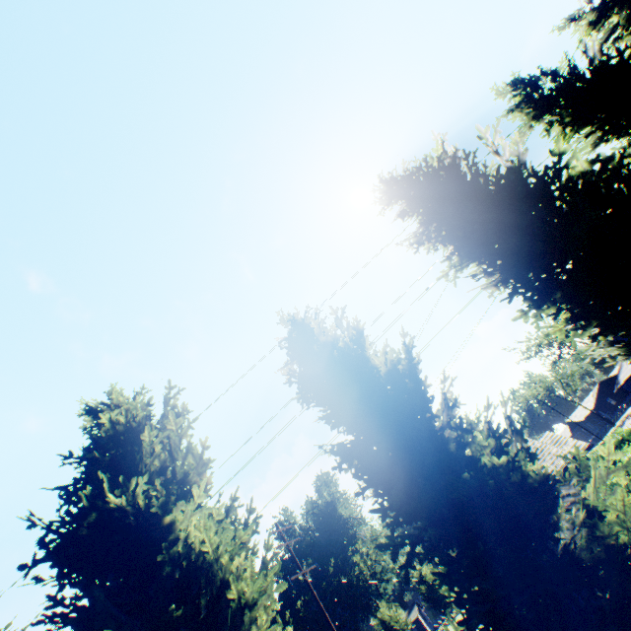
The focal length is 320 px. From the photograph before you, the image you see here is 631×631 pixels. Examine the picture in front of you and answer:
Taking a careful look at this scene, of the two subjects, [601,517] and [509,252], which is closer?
[601,517]

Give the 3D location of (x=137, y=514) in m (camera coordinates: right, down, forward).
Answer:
(-3.40, 3.80, 6.03)

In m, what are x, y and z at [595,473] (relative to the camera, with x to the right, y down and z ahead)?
(4.09, 2.31, 4.61)

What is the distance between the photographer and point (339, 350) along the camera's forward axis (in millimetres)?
6836

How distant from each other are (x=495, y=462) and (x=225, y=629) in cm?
541

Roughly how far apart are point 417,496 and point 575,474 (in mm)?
2755

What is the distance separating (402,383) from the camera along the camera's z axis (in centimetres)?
581

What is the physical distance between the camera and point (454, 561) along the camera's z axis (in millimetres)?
4375

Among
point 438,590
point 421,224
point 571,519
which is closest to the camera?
point 571,519

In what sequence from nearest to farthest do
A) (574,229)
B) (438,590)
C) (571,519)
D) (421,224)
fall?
(571,519), (574,229), (421,224), (438,590)

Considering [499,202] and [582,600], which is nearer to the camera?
[582,600]

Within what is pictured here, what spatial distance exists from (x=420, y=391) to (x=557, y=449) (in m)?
23.0

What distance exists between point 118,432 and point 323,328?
5556 mm

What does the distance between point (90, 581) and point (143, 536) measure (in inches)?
37.2

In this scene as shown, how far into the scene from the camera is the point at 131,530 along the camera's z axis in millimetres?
6000

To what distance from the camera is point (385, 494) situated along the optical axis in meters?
5.94

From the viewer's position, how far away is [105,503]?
5.84m

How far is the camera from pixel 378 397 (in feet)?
19.5

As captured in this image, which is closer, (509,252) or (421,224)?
(509,252)

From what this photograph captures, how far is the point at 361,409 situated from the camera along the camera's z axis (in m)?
5.49

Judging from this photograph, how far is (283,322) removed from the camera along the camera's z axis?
28.5 feet

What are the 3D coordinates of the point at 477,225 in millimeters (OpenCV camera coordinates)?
(3757, -2090, 7309)

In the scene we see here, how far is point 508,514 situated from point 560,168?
6.78 meters
